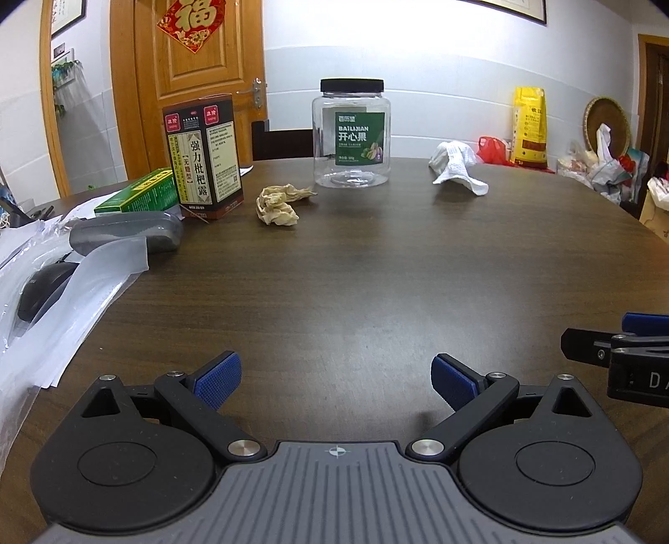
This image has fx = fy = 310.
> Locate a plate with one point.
I don't see a plate.
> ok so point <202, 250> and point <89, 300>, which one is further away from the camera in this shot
Point <202, 250>.
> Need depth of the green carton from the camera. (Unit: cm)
33.3 cm.
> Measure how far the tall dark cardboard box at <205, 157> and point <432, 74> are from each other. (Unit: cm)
182.7 cm.
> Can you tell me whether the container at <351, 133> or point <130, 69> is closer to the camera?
The container at <351, 133>.
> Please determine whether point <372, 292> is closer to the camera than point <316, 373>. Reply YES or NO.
NO.
